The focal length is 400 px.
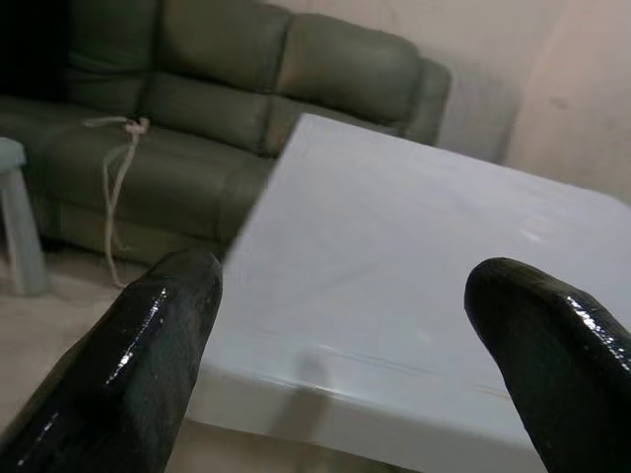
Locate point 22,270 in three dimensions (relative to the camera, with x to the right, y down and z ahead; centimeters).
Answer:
(-82.3, 10.0, 110.6)

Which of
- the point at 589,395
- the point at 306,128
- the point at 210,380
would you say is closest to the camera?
the point at 589,395

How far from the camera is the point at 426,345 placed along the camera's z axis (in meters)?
0.267

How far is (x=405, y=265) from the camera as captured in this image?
36.7 cm

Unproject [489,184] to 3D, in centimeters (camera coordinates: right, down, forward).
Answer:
(32.1, -9.4, 75.9)

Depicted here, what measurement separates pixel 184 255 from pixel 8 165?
1113 millimetres

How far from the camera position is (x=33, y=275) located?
1128 millimetres

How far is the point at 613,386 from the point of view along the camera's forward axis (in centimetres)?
6.0

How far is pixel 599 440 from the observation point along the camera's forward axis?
0.203 ft

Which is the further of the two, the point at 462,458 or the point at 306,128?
the point at 306,128

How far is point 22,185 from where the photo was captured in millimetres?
1009

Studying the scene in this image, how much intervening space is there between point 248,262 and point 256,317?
0.064 metres

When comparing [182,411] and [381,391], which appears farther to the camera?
[381,391]

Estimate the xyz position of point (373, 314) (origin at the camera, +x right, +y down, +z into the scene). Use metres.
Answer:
(0.038, 0.057, 0.283)

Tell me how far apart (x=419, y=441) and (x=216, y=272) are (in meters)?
0.168

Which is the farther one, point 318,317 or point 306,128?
point 306,128

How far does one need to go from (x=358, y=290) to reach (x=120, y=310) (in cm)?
25.0

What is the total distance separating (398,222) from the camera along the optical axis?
46.1cm

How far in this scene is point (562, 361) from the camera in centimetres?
6.9

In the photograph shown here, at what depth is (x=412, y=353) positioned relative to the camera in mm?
256

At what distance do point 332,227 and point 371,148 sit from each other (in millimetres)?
412

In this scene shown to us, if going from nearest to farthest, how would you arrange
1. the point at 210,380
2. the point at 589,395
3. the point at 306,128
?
the point at 589,395, the point at 210,380, the point at 306,128

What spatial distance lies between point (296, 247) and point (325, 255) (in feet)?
0.085
